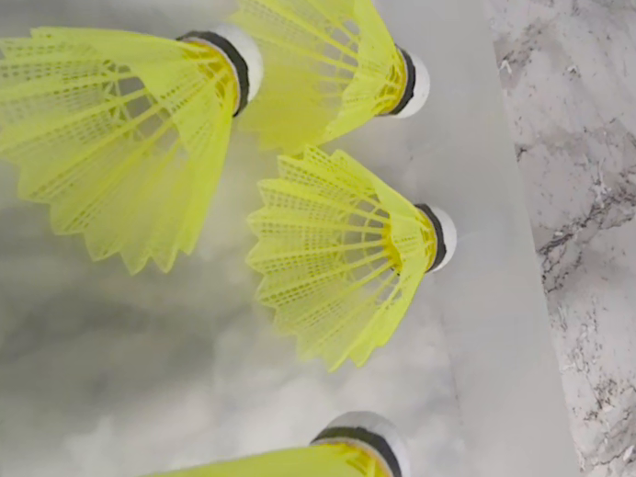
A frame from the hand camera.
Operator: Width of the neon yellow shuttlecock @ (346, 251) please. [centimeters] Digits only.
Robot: 5.8
